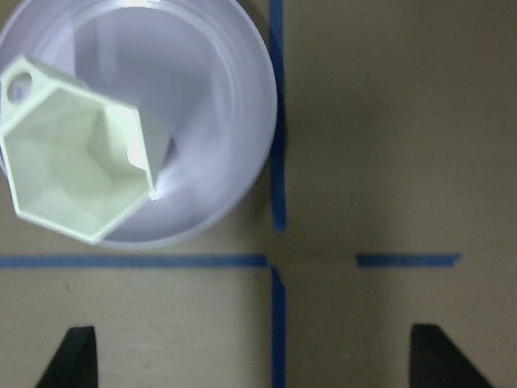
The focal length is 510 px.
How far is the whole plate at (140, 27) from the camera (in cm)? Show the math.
Actual span ≈ 19.8 cm
Edges: (17, 7), (252, 183)
Span in the image = √((252 - 17)² + (183 - 7)²) = 294 px
Distance = focal length · actual span / span in the image = 510 · 19.8 / 294 = 34.3 cm
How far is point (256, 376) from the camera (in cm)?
38.8
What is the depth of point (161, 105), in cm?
36.4
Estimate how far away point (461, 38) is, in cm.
34.9
